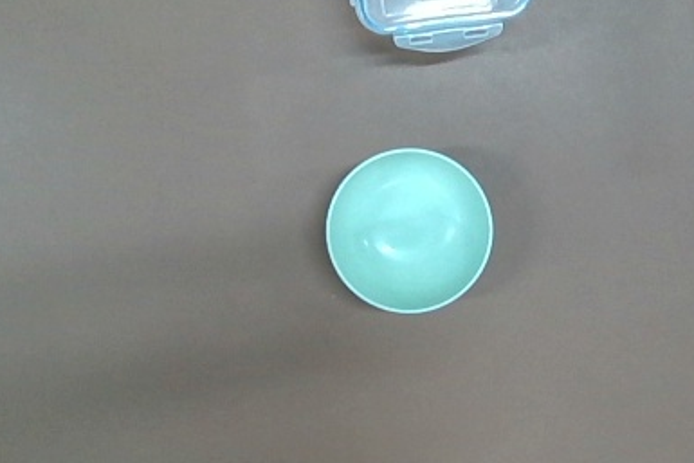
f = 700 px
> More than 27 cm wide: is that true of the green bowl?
No
